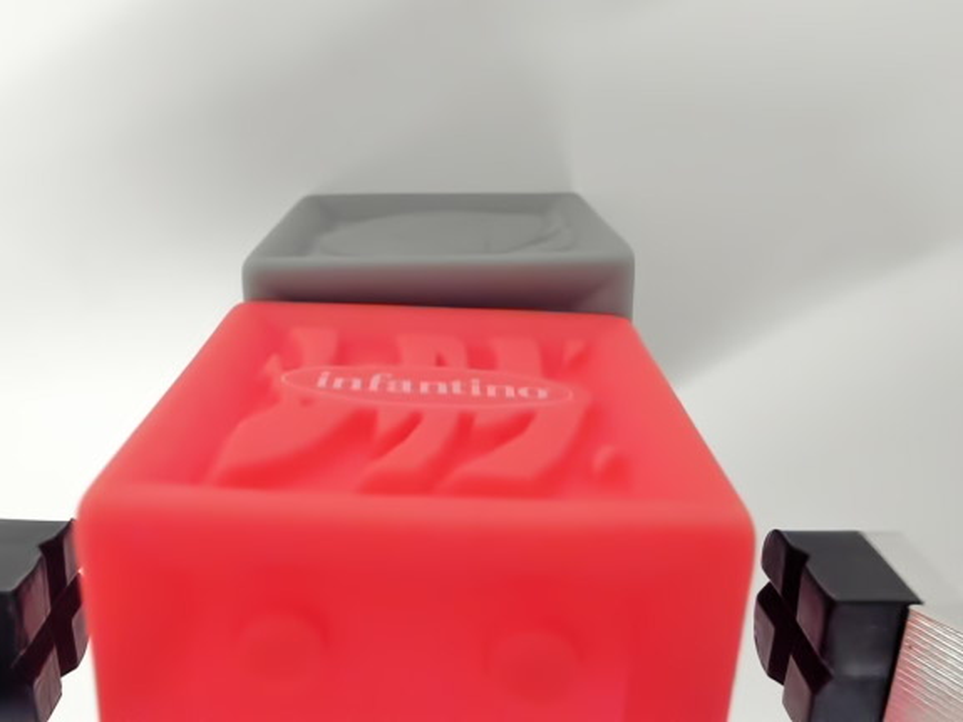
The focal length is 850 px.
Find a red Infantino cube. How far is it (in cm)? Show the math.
Location: (384, 513)
Endpoints: (81, 512), (744, 512)
Size in the image = 744 − 81 = 663 px
Real size ≈ 5.3 cm
Depth = focal length × real size / size in the image = 850 × 5.3 / 663 = 6.8 cm
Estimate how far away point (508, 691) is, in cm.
7.3
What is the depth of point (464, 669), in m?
0.073
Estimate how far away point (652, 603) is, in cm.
7.1
